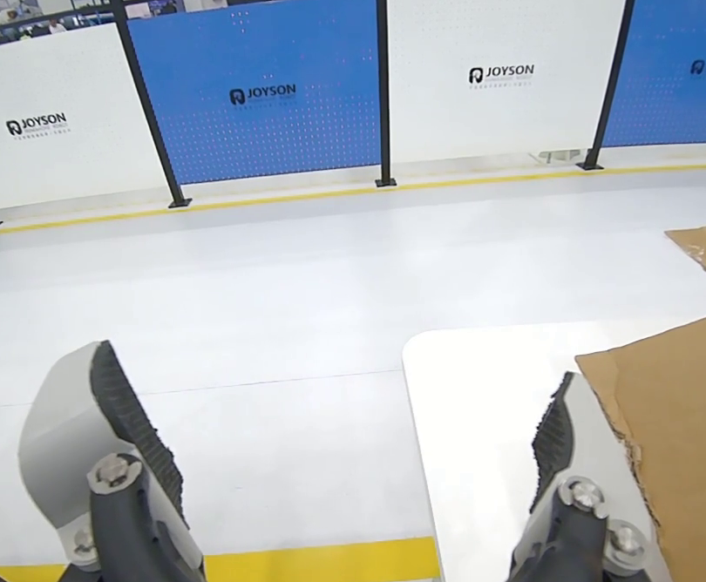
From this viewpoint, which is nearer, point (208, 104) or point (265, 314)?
point (265, 314)

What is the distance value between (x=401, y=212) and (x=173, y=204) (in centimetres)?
142.2

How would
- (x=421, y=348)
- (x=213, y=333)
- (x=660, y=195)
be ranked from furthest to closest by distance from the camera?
(x=660, y=195)
(x=213, y=333)
(x=421, y=348)

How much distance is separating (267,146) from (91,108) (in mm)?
988

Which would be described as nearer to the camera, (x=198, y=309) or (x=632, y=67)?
(x=198, y=309)

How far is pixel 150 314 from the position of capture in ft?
5.741

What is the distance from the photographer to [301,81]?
2.488 meters

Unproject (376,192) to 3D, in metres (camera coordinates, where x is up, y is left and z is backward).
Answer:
(0.592, -0.146, -2.665)

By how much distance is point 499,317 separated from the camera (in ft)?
5.321

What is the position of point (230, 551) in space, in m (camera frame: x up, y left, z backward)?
(-0.642, 0.305, -0.940)

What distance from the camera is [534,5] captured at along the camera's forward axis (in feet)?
7.855

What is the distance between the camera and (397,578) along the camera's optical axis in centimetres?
88.0

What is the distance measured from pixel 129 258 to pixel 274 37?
4.583 feet

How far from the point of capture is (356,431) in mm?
1223

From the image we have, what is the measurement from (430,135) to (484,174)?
44.0cm

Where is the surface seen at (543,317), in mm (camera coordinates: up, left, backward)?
(-101, -730, -1606)

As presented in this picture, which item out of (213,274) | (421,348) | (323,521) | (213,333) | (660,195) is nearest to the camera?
(421,348)

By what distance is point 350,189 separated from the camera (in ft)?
8.959

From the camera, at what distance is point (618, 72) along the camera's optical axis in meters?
2.579

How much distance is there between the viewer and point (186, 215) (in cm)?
254.1

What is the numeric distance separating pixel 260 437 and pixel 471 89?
2.316 metres

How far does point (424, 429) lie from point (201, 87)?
101.38 inches

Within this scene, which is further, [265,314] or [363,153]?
[363,153]
